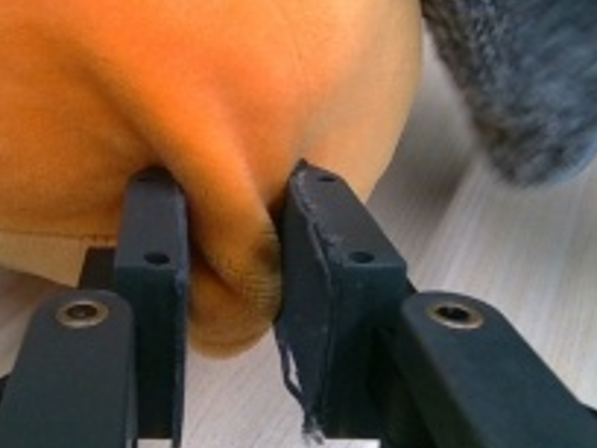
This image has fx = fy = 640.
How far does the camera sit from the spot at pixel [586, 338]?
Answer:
20.8 centimetres
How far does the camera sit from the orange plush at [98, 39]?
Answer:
7.8 centimetres
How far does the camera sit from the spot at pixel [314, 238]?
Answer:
8.4 centimetres
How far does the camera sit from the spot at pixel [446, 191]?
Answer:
22.8 centimetres
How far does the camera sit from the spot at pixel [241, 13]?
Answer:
8.2 centimetres
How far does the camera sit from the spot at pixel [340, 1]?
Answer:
9.6 centimetres
